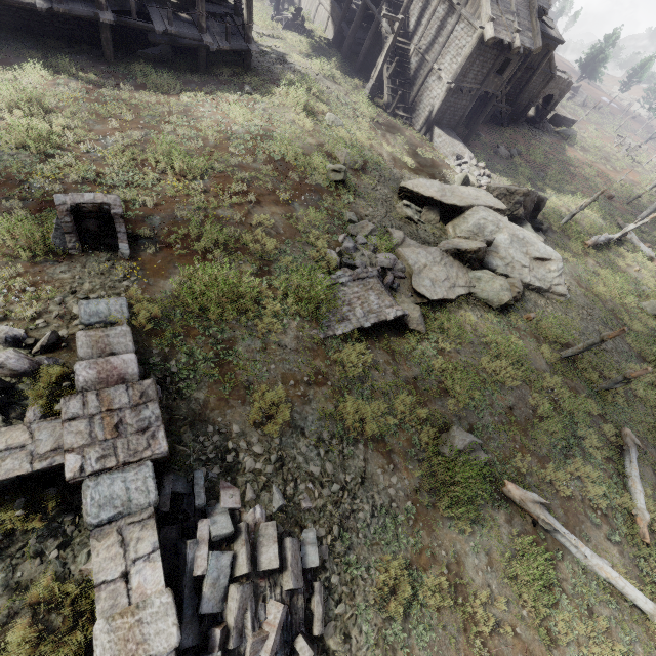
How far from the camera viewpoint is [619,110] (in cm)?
7588

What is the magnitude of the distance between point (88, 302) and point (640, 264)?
32.7m

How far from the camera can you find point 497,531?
792 centimetres

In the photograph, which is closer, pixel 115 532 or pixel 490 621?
pixel 115 532

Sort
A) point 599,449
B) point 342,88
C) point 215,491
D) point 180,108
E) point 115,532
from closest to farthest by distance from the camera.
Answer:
point 115,532 < point 215,491 < point 599,449 < point 180,108 < point 342,88

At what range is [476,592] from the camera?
696cm

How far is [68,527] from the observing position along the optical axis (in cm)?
482

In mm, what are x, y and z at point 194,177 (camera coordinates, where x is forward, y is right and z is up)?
(11398, -4648, 5218)

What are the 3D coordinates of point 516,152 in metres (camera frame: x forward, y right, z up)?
(29.12, 16.70, 15.61)

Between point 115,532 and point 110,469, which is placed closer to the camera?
point 115,532

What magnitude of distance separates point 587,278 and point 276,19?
99.7 ft

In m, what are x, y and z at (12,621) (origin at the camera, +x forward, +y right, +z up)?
(4.01, -3.85, -3.59)

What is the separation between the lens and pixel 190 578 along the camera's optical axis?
4809 mm

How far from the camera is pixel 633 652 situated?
7.12 m

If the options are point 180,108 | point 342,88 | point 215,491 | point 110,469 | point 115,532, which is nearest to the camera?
point 115,532

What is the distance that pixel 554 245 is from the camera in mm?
20953

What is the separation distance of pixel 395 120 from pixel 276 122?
1209 centimetres

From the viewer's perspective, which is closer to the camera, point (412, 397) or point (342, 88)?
point (412, 397)

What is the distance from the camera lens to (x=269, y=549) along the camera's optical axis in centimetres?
552

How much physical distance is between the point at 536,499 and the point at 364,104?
24.0 m

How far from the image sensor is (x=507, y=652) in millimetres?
6461

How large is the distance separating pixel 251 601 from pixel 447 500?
16.0ft

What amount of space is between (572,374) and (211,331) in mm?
13450
